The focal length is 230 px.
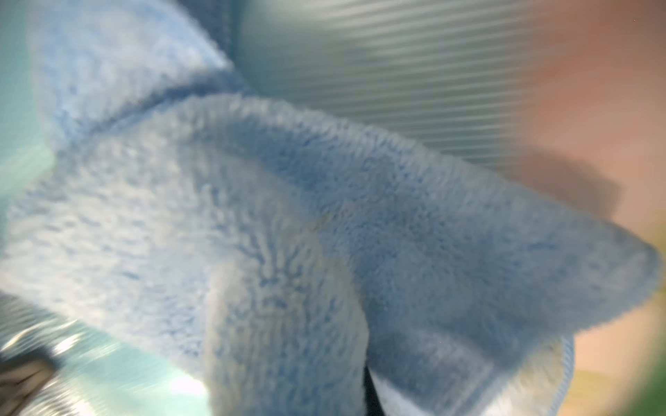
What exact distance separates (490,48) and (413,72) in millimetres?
22

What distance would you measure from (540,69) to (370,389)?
0.107 m

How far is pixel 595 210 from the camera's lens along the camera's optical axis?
3.15 inches

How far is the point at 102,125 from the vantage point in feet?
0.203

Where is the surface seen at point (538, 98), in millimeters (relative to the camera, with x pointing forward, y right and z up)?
(71, 63, 32)

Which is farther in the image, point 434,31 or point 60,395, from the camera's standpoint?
point 60,395

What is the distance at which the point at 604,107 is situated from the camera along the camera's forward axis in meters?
0.070

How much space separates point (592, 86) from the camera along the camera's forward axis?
6.9cm

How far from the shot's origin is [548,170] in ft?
0.254

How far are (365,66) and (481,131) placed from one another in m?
0.042

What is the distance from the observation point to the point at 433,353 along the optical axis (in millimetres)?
90

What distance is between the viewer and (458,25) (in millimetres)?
67

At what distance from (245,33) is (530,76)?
0.086 m

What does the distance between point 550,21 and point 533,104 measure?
2.0cm

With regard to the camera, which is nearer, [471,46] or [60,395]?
[471,46]

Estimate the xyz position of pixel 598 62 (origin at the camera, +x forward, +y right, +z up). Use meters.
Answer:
(0.067, 0.077, 0.040)

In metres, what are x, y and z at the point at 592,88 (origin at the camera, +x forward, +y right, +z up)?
(0.069, 0.077, 0.034)

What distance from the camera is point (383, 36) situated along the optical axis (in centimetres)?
6.9

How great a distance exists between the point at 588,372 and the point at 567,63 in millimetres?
113

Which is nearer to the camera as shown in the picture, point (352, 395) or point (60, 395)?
point (352, 395)

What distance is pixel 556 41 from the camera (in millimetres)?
66
